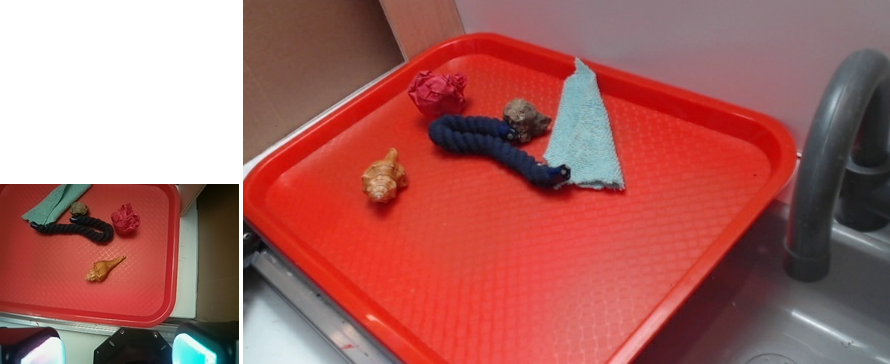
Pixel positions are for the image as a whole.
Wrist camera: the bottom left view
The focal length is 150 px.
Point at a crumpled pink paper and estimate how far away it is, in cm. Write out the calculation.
Pixel: (125, 218)
Edge pixels: (114, 227), (135, 212)
Size in pixels = sqrt((135 - 114)^2 + (227 - 212)^2) = 26 px
True size ≈ 4.5 cm
Depth = focal length * true size / size in pixels = 150 * 4.5 / 26 = 26.0 cm
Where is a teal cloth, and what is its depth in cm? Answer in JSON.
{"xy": [60, 198], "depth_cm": 30.4}
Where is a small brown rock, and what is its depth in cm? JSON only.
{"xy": [79, 208], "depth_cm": 28.3}
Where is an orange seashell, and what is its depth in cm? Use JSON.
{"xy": [104, 268], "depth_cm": 27.3}
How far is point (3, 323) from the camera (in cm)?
29.3
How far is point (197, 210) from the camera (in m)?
0.303
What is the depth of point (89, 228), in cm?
30.1
